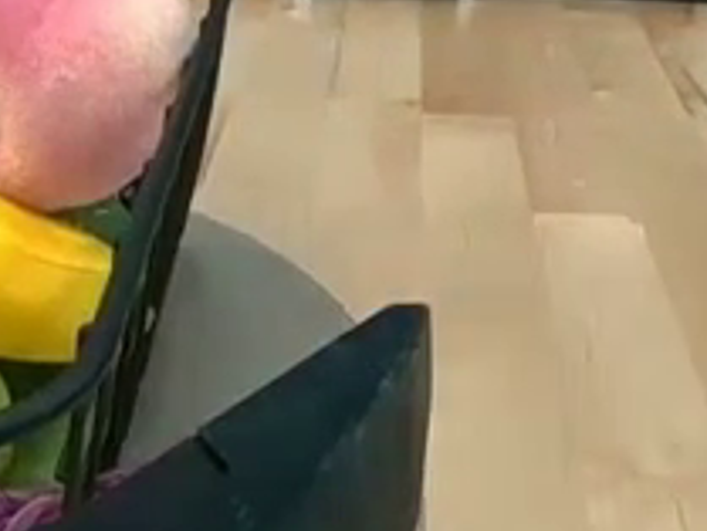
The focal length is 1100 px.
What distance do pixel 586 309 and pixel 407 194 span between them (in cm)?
11.9

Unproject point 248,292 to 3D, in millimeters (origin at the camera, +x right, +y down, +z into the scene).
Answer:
(-39, 10, 441)

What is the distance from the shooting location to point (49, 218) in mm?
278

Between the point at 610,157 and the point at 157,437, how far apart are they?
0.934 feet

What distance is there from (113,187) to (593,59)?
1.480 feet

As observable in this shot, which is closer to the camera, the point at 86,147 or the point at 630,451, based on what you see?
the point at 86,147

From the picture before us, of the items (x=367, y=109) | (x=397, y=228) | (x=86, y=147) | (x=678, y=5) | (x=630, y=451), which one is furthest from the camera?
(x=678, y=5)

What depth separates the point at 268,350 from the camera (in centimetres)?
40.6

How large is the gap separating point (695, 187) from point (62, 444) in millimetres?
356

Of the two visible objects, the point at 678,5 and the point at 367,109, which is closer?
the point at 367,109

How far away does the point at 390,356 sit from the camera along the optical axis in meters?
0.092

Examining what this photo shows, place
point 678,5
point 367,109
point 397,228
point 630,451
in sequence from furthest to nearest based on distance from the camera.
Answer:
point 678,5
point 367,109
point 397,228
point 630,451

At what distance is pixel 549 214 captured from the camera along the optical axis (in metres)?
0.497

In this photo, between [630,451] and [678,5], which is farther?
[678,5]

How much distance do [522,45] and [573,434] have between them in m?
0.381

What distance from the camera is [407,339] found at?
0.096 m

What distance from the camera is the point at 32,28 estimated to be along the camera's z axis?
0.266 metres

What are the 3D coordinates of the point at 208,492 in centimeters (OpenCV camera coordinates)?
(-0.9, 1.4, 7.2)

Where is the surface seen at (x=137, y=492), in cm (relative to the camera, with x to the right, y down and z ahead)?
(-1.3, 1.4, 7.3)

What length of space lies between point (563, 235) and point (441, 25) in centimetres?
27.7

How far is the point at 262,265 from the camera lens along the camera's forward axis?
0.460 metres

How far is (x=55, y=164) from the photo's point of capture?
27.0cm

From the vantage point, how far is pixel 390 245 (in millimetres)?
474
